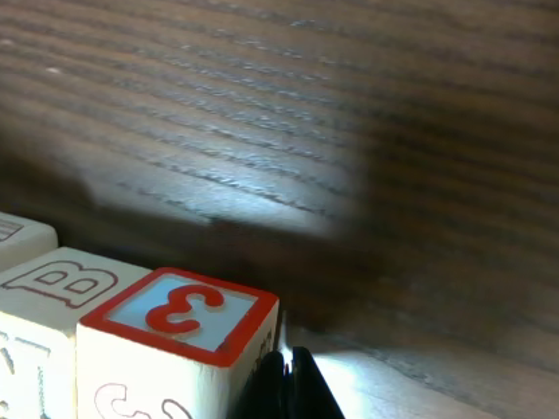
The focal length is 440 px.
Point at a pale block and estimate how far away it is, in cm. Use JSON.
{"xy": [172, 343], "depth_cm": 7.9}
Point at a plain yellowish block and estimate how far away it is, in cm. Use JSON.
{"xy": [15, 314], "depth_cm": 8.6}
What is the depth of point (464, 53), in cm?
8.2
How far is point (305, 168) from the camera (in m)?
0.094
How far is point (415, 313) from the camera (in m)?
0.096
